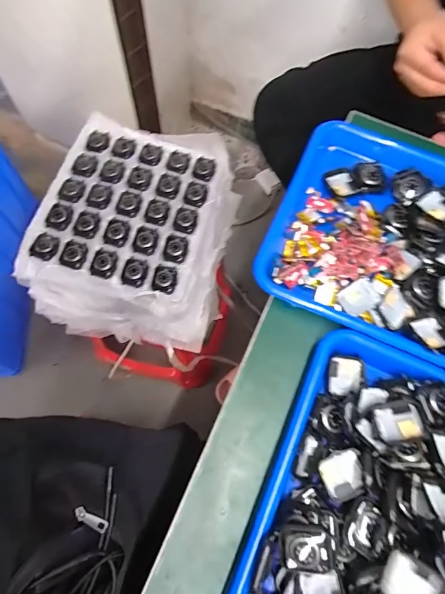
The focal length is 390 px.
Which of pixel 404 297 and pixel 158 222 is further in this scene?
pixel 158 222

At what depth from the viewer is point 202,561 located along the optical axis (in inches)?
13.68

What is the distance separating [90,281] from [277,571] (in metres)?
0.441

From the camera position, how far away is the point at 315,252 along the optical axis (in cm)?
42.1

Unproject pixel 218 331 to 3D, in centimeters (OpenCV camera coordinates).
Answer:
(-1.1, 10.3, 115.5)

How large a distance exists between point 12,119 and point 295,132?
110.2 cm

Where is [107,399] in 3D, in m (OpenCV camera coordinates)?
(-0.329, 0.292, 1.103)

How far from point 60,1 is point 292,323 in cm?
96.2

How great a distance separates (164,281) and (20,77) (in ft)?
3.399

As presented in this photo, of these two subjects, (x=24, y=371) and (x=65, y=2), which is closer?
(x=65, y=2)

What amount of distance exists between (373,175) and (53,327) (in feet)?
3.027

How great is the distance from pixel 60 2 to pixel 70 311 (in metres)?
0.752

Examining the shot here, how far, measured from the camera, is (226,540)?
13.77 inches

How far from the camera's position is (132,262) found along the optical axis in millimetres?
595

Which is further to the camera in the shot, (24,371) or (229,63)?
(229,63)

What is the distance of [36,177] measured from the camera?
130.4 cm

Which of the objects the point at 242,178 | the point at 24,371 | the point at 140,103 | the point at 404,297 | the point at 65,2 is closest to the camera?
the point at 404,297

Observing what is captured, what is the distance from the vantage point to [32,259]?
0.582 meters

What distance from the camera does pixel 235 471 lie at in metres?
0.374

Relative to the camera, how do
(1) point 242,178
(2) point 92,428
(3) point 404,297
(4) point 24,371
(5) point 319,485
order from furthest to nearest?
(1) point 242,178 > (4) point 24,371 > (2) point 92,428 > (3) point 404,297 > (5) point 319,485

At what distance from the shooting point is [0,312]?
39.20 inches

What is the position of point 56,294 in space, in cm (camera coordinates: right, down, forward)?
(-26.9, -0.4, 62.8)

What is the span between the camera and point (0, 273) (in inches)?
39.02
